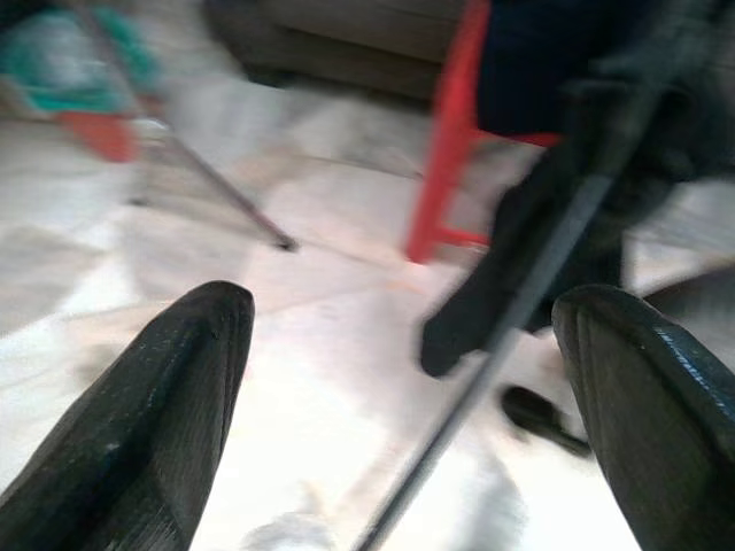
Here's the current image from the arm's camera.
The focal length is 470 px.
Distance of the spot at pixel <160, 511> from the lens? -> 61 millimeters
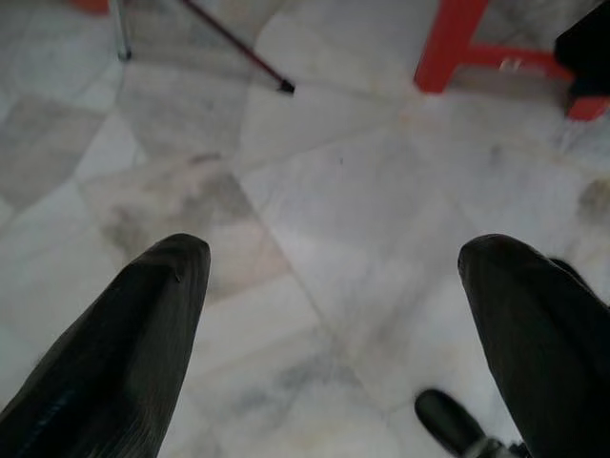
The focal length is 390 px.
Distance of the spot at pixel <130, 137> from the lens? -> 807 millimeters
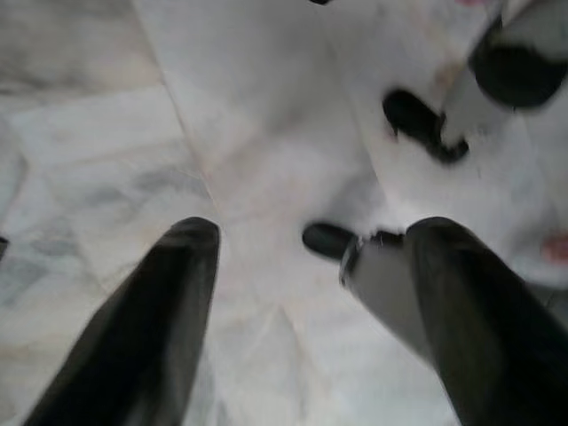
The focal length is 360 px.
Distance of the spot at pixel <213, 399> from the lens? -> 691 millimeters
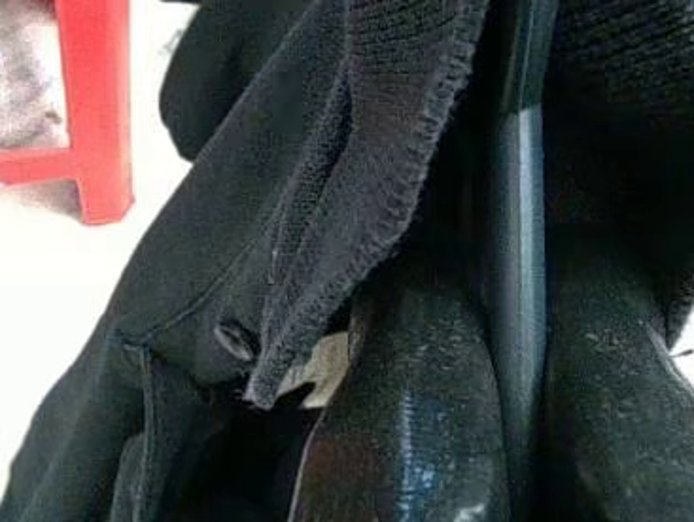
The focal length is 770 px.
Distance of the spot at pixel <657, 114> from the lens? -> 69 millimeters
